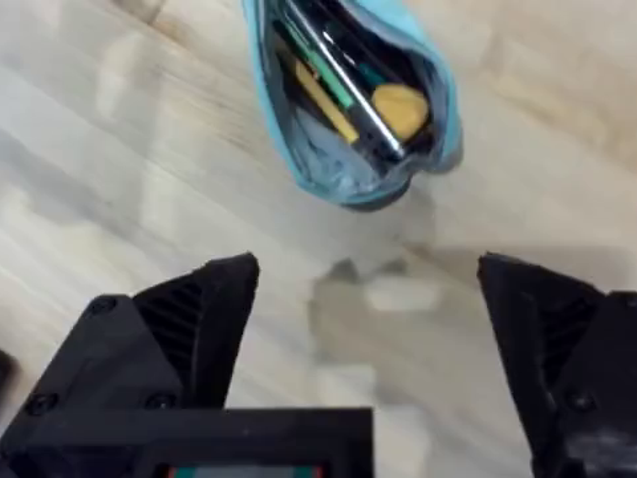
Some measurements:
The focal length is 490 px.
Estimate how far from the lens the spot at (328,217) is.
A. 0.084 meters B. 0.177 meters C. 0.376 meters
C. 0.376 meters
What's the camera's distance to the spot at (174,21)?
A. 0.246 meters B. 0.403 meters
B. 0.403 meters
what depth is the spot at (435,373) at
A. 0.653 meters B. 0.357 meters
B. 0.357 meters
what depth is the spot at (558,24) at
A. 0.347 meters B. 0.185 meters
A. 0.347 meters
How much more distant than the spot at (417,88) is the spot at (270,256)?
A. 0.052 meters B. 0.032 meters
A. 0.052 meters
